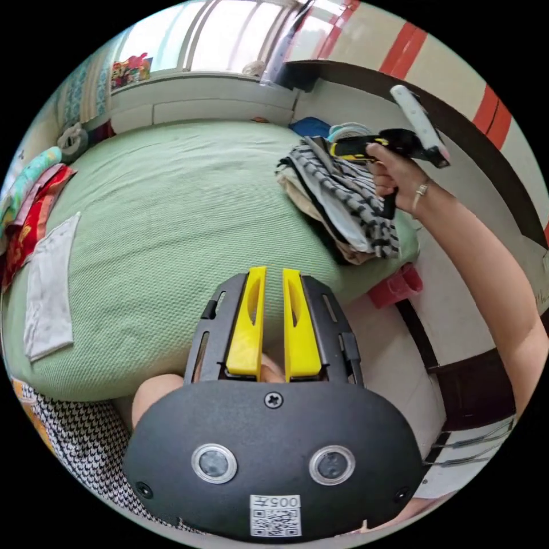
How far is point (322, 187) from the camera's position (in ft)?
1.361

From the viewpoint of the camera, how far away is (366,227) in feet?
1.200

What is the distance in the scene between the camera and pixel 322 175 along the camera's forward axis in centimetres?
41.4

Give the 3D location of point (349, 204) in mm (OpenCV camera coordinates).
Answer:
(195, -194, 374)

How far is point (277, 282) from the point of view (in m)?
0.374

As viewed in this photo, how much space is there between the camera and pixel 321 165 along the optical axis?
1.447 ft

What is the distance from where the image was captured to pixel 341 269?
1.500ft

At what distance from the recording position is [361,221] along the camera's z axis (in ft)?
1.230

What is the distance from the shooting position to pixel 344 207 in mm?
388

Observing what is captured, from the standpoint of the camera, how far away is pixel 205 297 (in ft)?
0.984

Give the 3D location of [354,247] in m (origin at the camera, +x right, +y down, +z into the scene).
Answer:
(0.206, -0.078, 0.391)
